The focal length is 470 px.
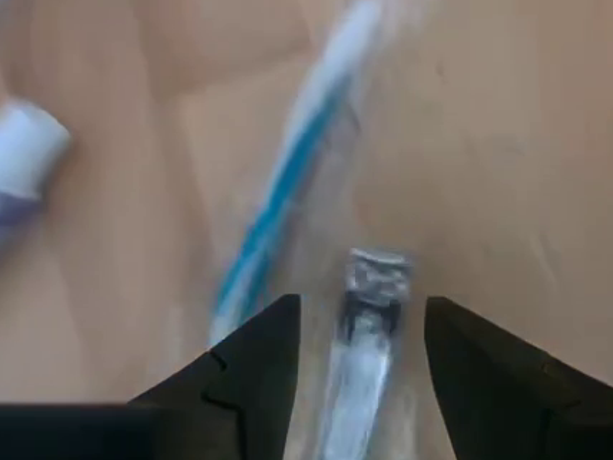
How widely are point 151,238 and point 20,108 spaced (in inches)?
1.97

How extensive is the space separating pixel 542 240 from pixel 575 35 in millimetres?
49

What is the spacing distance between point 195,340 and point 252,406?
0.075 meters

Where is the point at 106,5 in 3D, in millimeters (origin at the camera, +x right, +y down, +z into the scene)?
(-57, -64, 135)

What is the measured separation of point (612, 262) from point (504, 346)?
5.0 cm

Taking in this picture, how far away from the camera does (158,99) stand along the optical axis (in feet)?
0.436

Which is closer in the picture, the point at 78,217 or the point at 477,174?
the point at 477,174

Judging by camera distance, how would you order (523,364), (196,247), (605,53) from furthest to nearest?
(196,247), (605,53), (523,364)

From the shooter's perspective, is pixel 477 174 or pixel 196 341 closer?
pixel 477 174

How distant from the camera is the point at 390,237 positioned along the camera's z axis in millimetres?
119

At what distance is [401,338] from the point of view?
0.120 m

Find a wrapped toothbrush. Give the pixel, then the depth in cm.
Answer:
(290, 174), 12.2 cm

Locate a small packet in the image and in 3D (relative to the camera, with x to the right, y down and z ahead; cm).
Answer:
[361,330], at (1.5, 2.7, 12.2)

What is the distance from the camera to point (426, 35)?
0.374 feet

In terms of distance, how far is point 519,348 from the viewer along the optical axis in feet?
0.245

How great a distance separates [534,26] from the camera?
0.108m

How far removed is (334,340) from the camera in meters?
0.125

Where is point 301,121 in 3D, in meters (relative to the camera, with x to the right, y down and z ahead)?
(-0.001, -0.028, 0.120)

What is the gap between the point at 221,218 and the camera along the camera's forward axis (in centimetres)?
13.1
